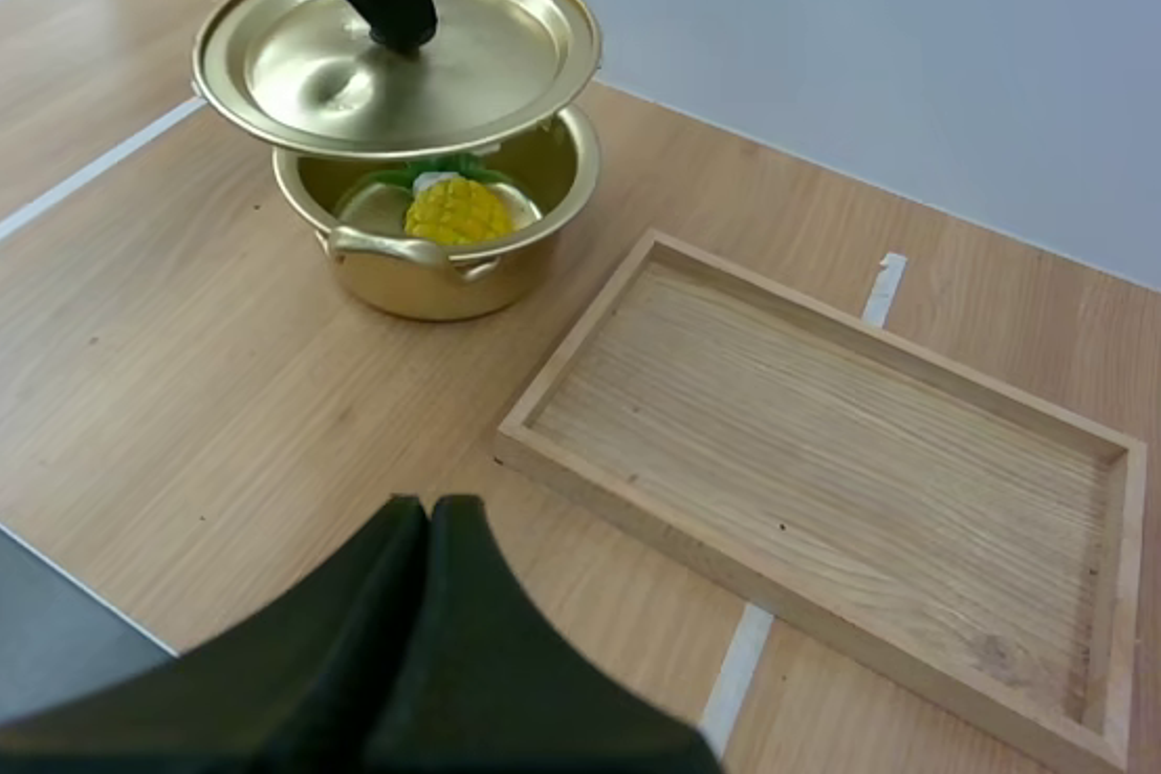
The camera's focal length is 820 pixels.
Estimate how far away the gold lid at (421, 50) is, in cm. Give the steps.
Real size ~ 17.1 cm
Opposite edges: (199, 88), (594, 22)
Size in the image = sqrt((594 - 199)**2 + (88 - 22)**2) = 400 px
Depth = focal length * real size / size in the image = 820 * 17.1 / 400 = 35.1 cm
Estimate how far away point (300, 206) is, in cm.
37.9
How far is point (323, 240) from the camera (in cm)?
38.3
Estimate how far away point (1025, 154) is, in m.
0.468
